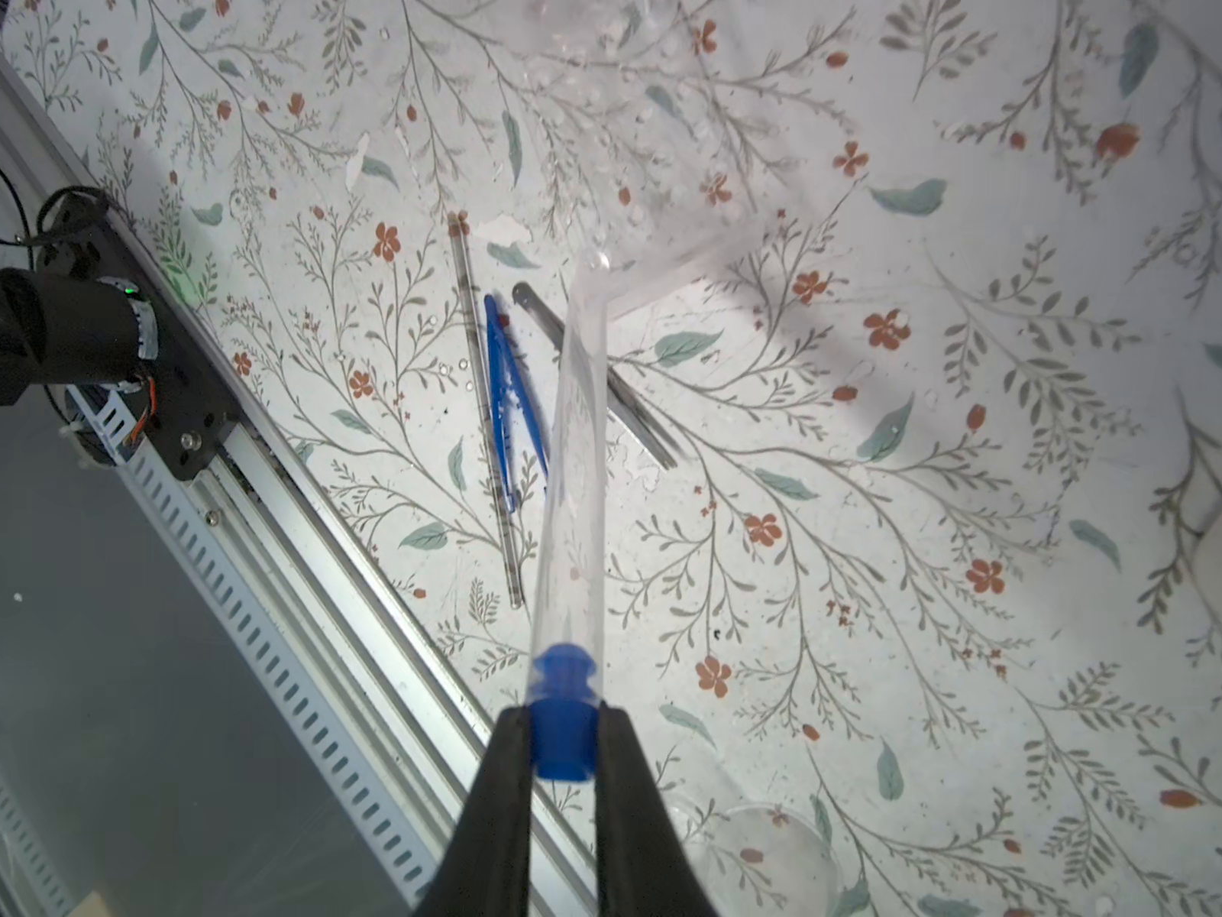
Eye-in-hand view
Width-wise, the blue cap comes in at 12 mm.
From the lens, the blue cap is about 92 mm away.
